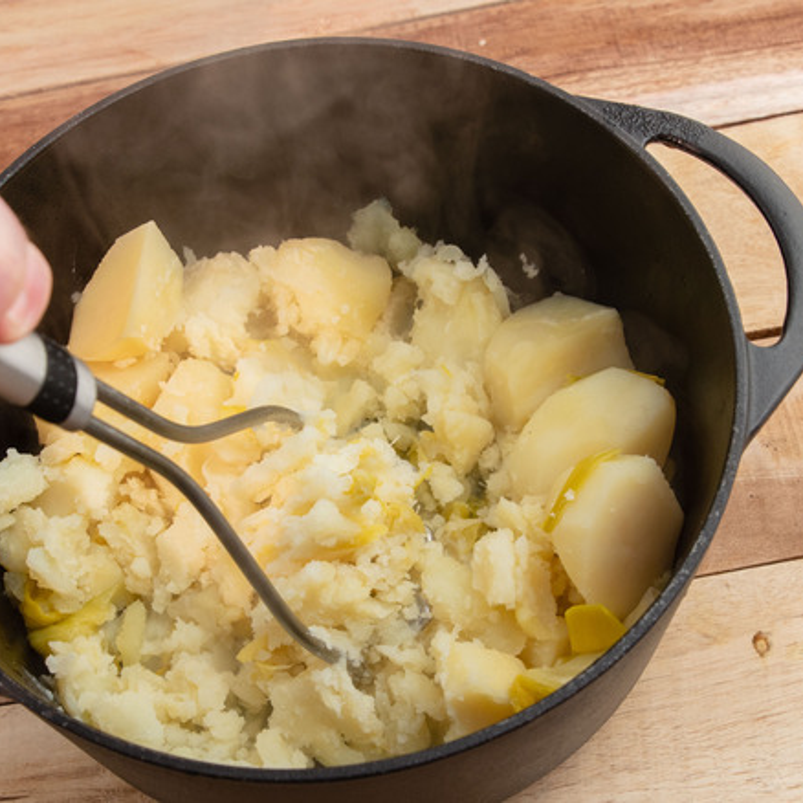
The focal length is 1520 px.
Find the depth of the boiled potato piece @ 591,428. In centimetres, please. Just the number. 47.9
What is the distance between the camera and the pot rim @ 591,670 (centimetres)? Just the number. 38.9
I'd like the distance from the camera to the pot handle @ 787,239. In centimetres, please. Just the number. 45.0
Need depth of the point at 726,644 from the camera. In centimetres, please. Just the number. 50.1
